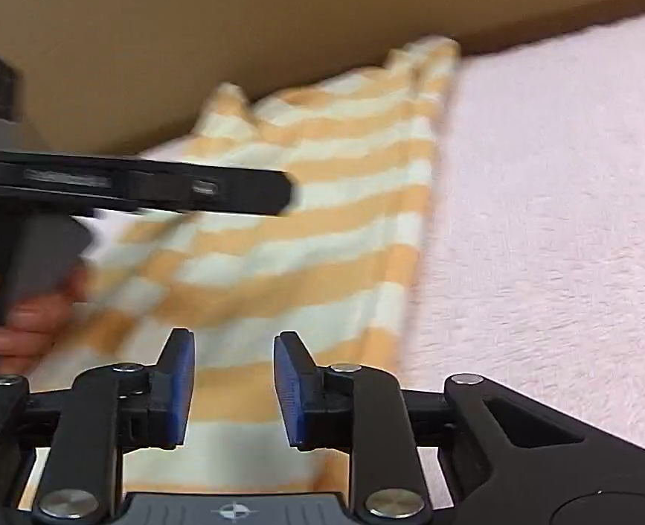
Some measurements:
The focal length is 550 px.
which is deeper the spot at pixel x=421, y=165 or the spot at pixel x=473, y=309 The spot at pixel x=421, y=165
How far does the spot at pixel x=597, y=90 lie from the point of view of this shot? Approximately 28.5 centimetres
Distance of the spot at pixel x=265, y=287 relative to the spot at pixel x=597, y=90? Approximately 22.1 centimetres
